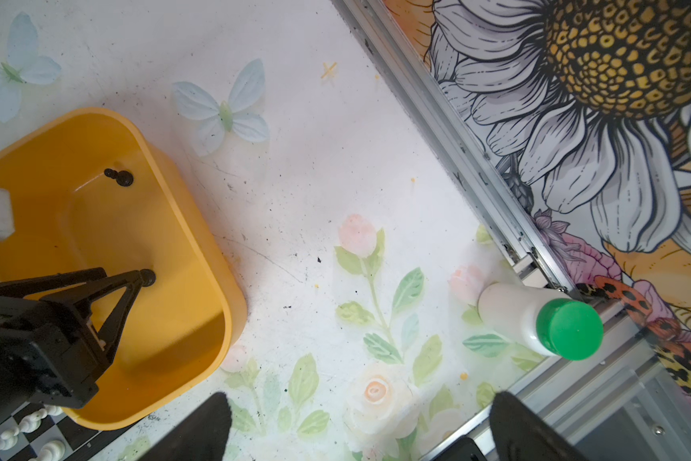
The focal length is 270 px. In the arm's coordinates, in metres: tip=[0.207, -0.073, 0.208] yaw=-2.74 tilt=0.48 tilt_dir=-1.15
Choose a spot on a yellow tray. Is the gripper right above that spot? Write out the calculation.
Yellow tray: pixel (87, 222)
Going straight down, the gripper lands at: (359, 304)
Error right in the image ≈ -0.294 m
Error up in the image ≈ 0.087 m
Image right, in the arm's axes = (cos(yaw), sin(yaw)) = (cos(-2.74), sin(-2.74)) = (-0.920, -0.391)
Image up, in the arm's axes = (-sin(yaw), cos(yaw)) = (0.391, -0.920)
Move = error right · image right + error up · image up = -0.294 · (-0.920, -0.391) + 0.087 · (0.391, -0.920) = (0.304, 0.035) m
Target = tip + move = (0.207, -0.073) + (0.304, 0.035) = (0.511, -0.038) m
Distance to move = √(0.304² + 0.035²) = 0.306 m
Lined up (within 0.02 m)? 0.306 ≥ 0.02, so no
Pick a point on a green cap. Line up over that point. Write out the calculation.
Green cap: pixel (569, 323)
Going straight down, the gripper lands at: (359, 304)
Error right in the image ≈ 0.150 m
Error up in the image ≈ 0.005 m, ignoring height (the point only appears below the landing spot because of the viewpoint)
Image right, in the arm's axes = (cos(yaw), sin(yaw)) = (cos(-2.74), sin(-2.74)) = (-0.920, -0.391)
Image up, in the arm's axes = (-sin(yaw), cos(yaw)) = (0.391, -0.920)
Move = error right · image right + error up · image up = 0.150 · (-0.920, -0.391) + 0.005 · (0.391, -0.920) = (-0.136, -0.063) m
Target = tip + move = (0.207, -0.073) + (-0.136, -0.063) = (0.071, -0.136) m
Distance to move = √((-0.136)² + (-0.063)²) = 0.150 m
Lined up before the move (within 0.02 m)? 0.150 ≥ 0.02, so no
